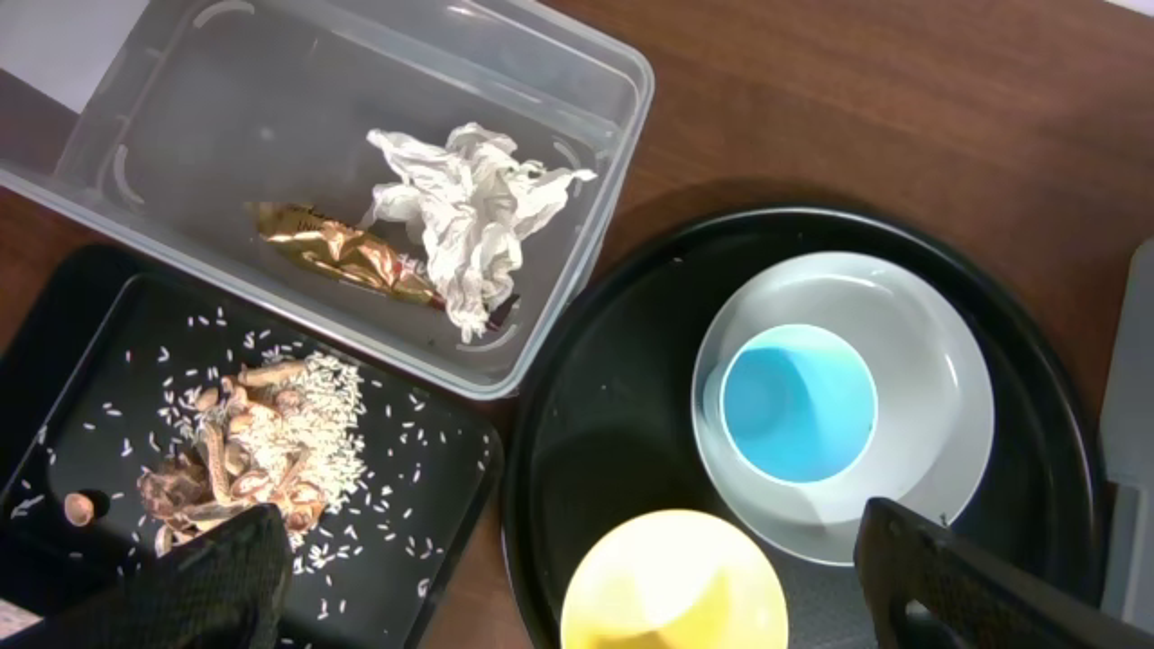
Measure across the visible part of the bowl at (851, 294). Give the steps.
Real span ≈ 18.8 cm
Opposite edges: (703, 462), (976, 344)
Span in pixels = √((976 − 703)² + (462 − 344)²) = 297 px
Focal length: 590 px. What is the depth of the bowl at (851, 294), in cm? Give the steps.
Distance = focal length × real span / span in pixels = 590 × 18.8 / 297 = 37.3 cm
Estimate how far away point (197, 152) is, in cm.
36.9
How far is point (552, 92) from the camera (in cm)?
36.7
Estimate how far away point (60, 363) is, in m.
0.343
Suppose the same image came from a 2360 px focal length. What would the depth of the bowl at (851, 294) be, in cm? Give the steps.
Distance = focal length × real span / span in pixels = 2360 × 18.8 / 297 = 149.4 cm
